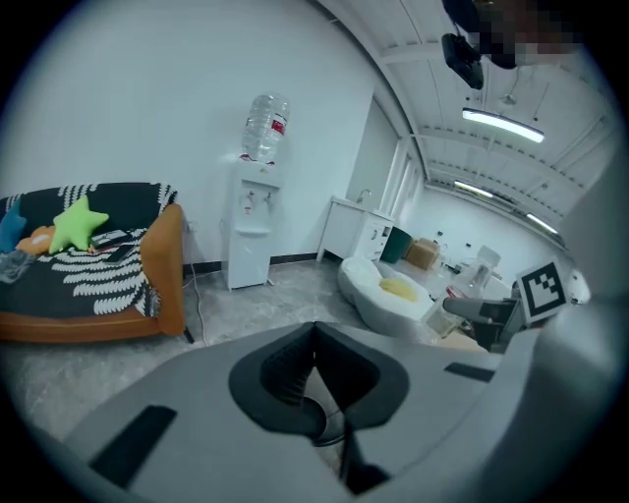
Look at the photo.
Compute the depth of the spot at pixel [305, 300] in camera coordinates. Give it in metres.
Roughly 1.08 meters.
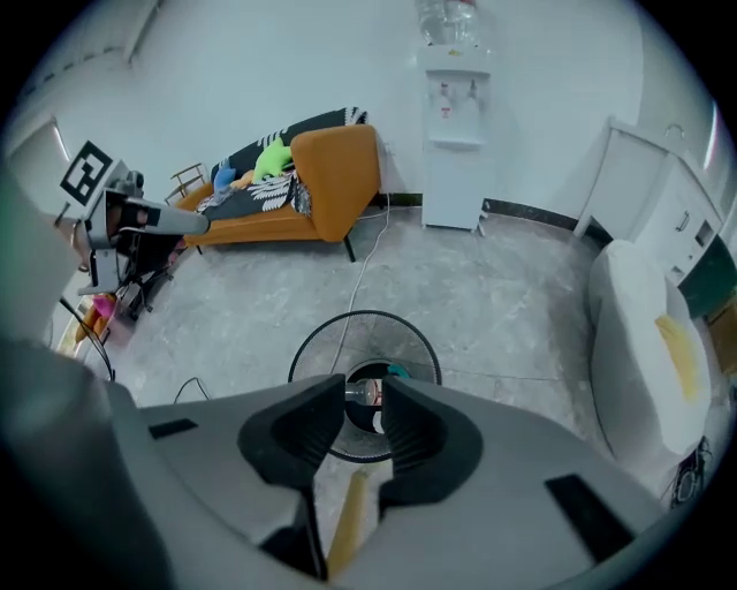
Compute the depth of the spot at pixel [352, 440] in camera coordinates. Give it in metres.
Roughly 0.37 meters.
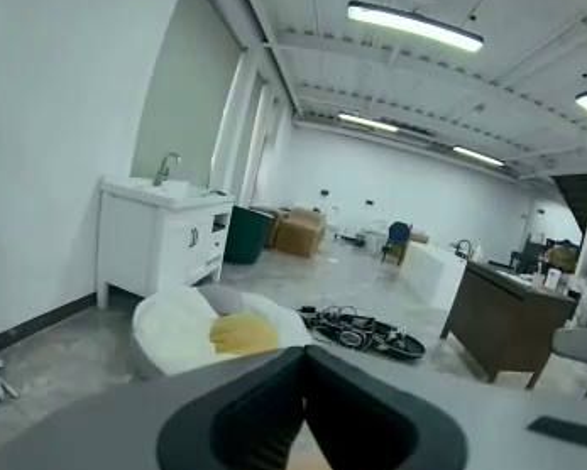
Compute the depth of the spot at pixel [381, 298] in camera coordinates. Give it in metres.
Roughly 2.77 meters.
